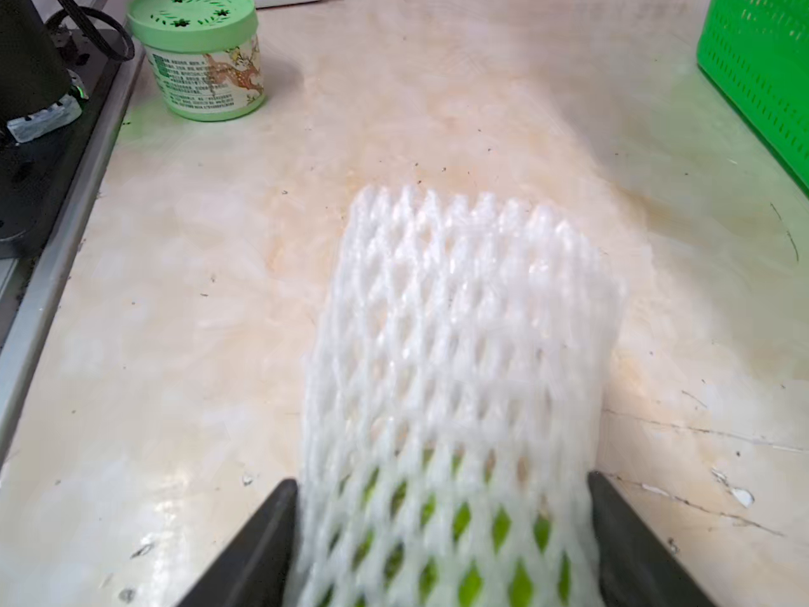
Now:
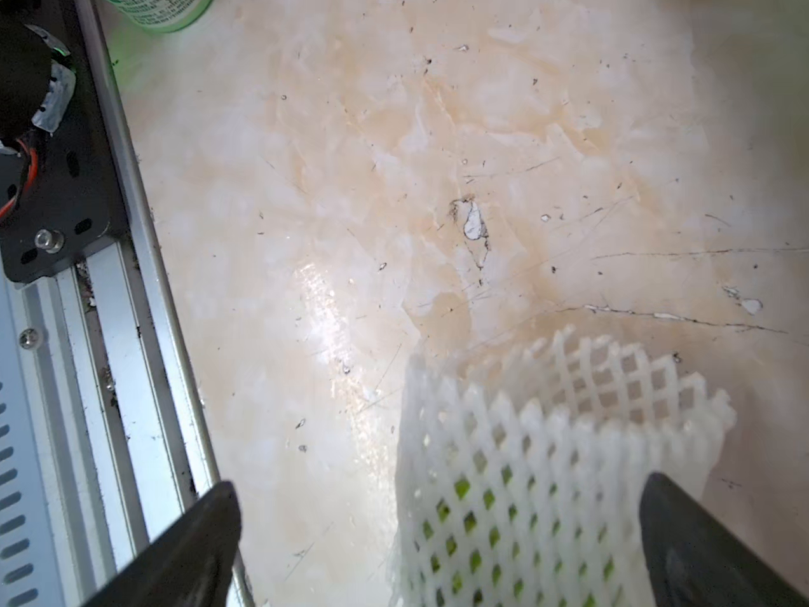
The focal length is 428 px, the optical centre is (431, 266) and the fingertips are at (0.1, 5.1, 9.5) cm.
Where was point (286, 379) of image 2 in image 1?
[153, 473]
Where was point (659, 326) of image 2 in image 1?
[649, 500]
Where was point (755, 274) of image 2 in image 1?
[740, 462]
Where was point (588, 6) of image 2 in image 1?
[568, 209]
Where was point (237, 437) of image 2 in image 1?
[24, 555]
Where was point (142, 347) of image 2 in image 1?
out of view
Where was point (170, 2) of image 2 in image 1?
[212, 95]
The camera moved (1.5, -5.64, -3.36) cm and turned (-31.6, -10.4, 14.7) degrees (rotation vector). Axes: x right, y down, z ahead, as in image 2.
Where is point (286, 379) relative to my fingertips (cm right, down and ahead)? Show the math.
Same point in image 1: (153, 473)
Lens distortion: small
Corrected for the turn = (153, 473) rotated by (31.6, 10.4, -14.7) degrees = (299, 260)
Shift in y = 260 - 379 = -119 px
Pixels from centre = 260 - 266 = -6 px
Depth = (focal length * move down - pixels from centre * move ahead) / shift = (428 * (-5.64) - (-6) * (-3.36)) / (-119) = (-2413.92 - 20.16) / (-119) = -2434.08 / (-119) = 20.5 cm
Right of the camera ~ -6.9 cm
Down from the camera ~ 5.0 cm
From the fingertips = (right, down, depth) - fingertips = (-6.9, 5.0, 20.5) - (0.1, 5.1, 9.5) = (-7.0, -0.1, 11.0) cm
If I closed now, would that point be between the fingertips? no
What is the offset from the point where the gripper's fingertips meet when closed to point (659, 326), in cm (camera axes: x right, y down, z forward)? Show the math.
Same point in image 1: (649, 500)
Lens distortion: small
Corrected for the turn = (649, 500) rotated by (31.6, 10.4, -14.7) degrees = (754, 185)
Shift in y = 185 - 326 = -141 px
Pixels from centre = 185 - 266 = -81 px
Depth = (focal length * move down - pixels from centre * move ahead) / shift = (428 * (-5.64) - (-81) * (-3.36)) / (-141) = (-2413.92 - 272.16) / (-141) = -2686.08 / (-141) = 19.1 cm
Right of the camera ~ 10.2 cm
Down from the camera ~ 2.5 cm
From the fingertips = (right, down, depth) - fingertips = (10.2, 2.5, 19.1) - (0.1, 5.1, 9.5) = (10.1, -2.6, 9.6) cm
If I closed now, would that point be between the fingertips? no
